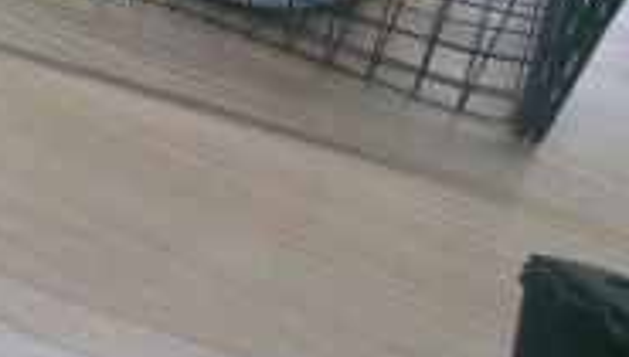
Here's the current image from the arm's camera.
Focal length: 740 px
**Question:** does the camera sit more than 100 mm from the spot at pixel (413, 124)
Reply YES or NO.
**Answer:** YES

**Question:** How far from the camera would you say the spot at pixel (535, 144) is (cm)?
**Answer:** around 21.6 cm

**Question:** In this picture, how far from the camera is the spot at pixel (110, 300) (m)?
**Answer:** around 0.166 m

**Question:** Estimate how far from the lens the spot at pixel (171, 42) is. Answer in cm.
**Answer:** around 22.7 cm

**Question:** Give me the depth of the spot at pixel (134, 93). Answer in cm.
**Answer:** around 21.1 cm

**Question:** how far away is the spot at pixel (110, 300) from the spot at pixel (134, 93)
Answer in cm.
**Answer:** around 7.0 cm

